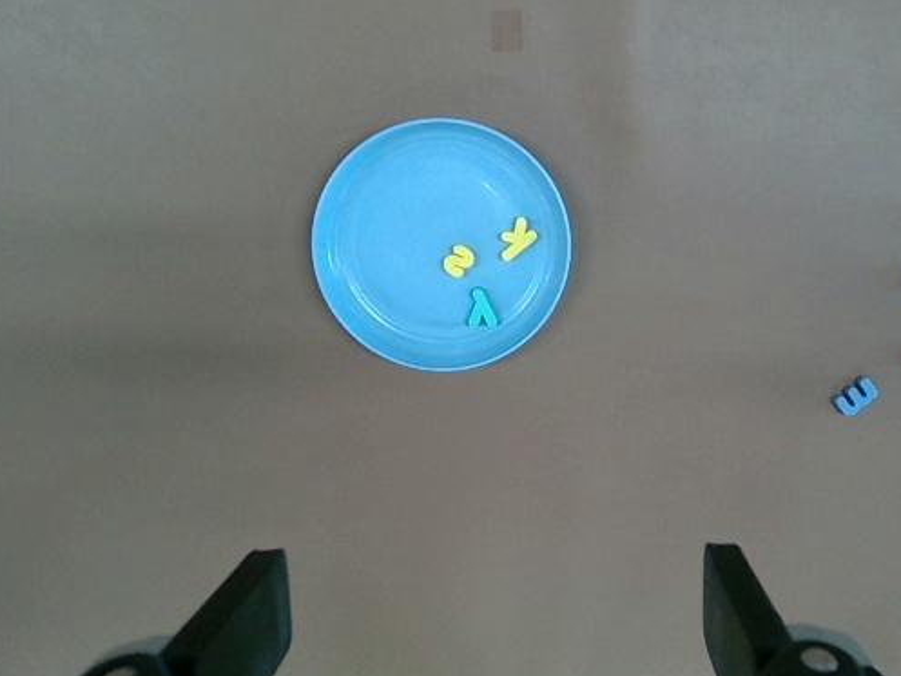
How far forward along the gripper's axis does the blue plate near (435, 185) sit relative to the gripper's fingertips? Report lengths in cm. 39.7
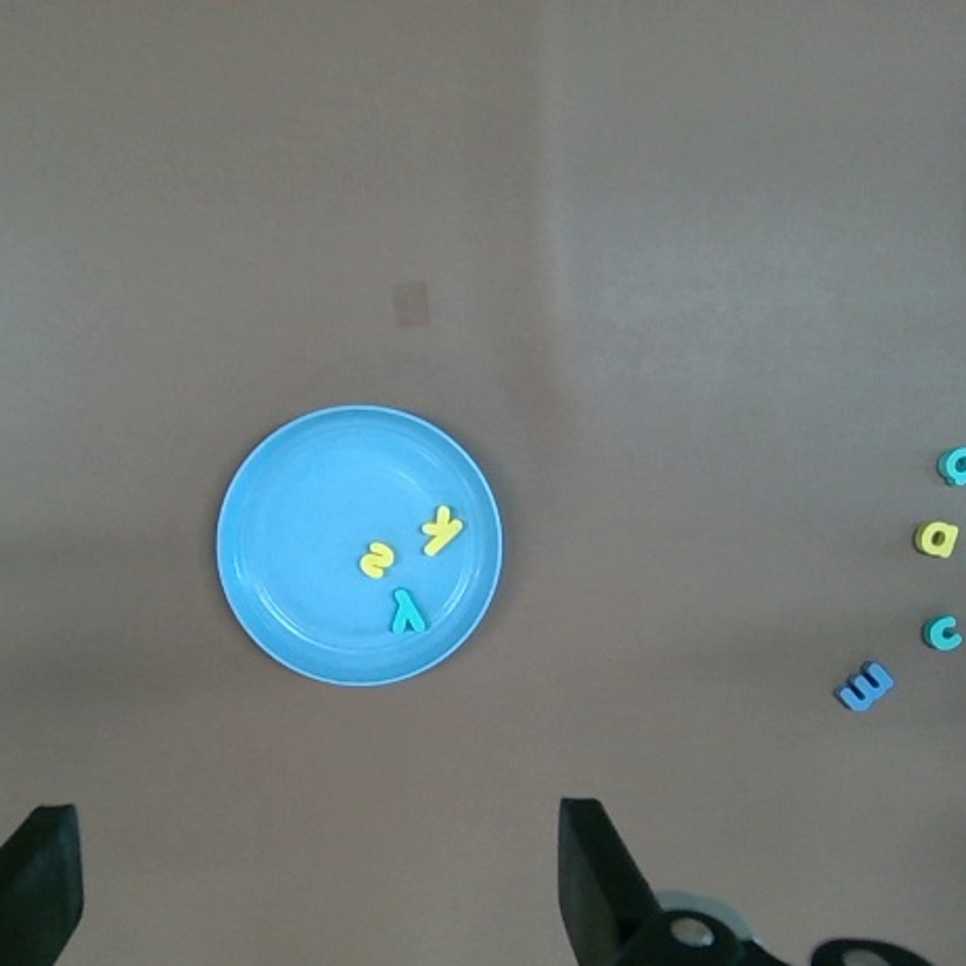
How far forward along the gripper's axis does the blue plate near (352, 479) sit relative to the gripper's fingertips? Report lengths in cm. 41.8
